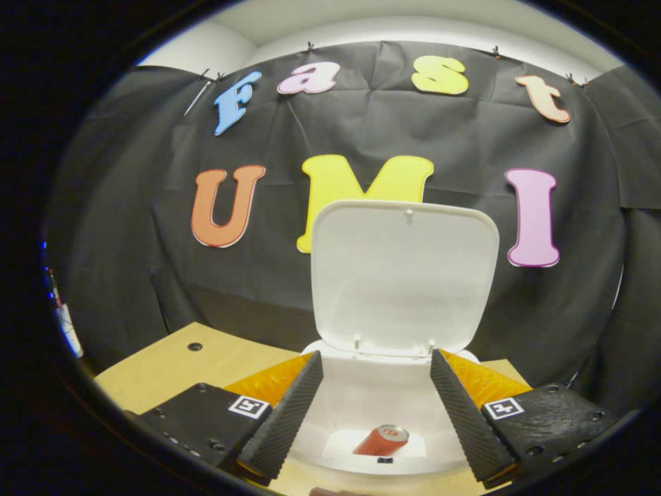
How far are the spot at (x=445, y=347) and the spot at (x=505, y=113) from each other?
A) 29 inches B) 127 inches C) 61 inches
A)
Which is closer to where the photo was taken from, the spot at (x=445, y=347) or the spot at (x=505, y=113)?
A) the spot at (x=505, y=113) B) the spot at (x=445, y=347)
B)
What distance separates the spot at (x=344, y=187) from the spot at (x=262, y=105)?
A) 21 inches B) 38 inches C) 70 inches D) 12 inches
A)
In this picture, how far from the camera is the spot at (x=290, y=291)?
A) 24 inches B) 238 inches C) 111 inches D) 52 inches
A)
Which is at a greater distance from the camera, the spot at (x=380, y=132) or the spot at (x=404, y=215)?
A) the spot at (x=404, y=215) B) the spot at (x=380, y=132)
B)
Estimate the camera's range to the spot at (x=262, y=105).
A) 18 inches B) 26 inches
B)
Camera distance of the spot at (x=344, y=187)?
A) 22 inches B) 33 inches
A)
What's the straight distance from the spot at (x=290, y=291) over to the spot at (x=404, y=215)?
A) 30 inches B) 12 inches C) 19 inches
C)
